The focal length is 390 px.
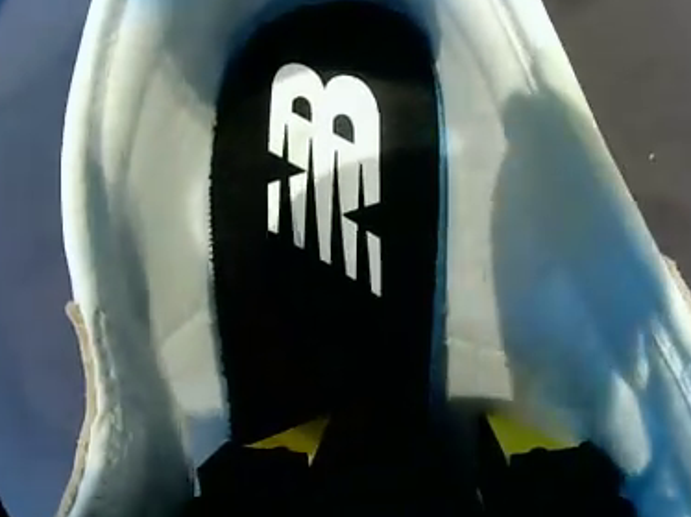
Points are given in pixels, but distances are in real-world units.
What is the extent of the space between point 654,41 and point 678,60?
0.015 meters

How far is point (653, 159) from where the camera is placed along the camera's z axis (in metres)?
0.115

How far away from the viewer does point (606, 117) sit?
0.118 meters

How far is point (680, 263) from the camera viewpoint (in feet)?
0.371

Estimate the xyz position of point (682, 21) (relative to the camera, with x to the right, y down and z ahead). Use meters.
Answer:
(0.157, -0.123, 0.109)

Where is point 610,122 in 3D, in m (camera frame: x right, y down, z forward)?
(0.099, -0.054, 0.117)

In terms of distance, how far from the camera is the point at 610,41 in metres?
0.116

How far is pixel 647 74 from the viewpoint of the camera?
4.49 inches

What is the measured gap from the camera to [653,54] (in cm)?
11.3

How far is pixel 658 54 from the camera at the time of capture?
11.2 cm

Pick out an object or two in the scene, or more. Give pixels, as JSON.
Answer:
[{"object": "shoe", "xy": [571, 281]}, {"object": "black insole", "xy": [333, 187]}]

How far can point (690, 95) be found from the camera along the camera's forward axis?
110 millimetres
